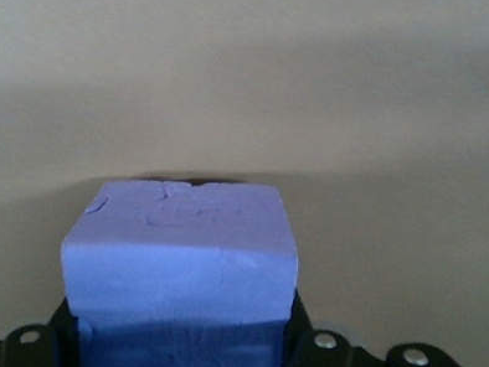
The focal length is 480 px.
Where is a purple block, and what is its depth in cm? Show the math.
Position in the image: (179, 270)
Endpoints: (68, 300), (292, 300)
Apparent size = 292 - 68 = 224 px
Physical size: about 5.7 cm
Distance from the camera = focal length * physical size / apparent size = 480 * 5.7 / 224 = 12.2 cm
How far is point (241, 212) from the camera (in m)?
0.143
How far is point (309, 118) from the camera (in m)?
0.189
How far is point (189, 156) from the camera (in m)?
0.188
